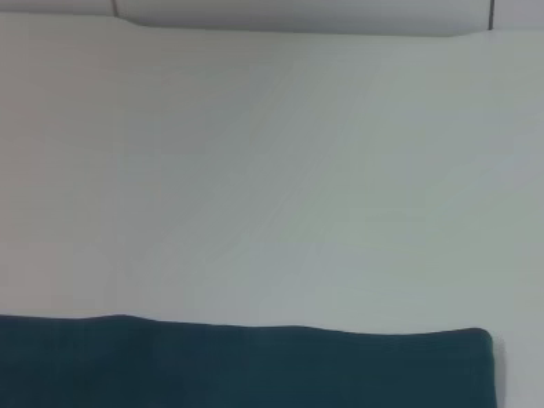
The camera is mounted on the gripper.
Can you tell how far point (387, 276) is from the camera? 48.8 centimeters
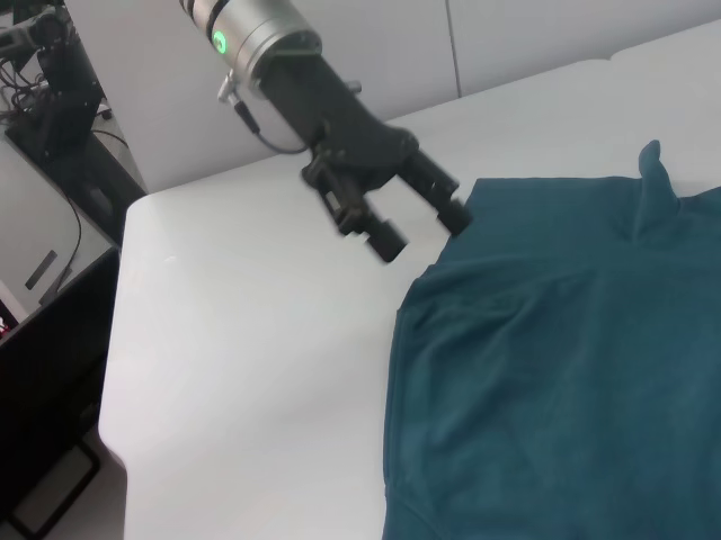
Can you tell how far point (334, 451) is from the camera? 41.5 centimeters
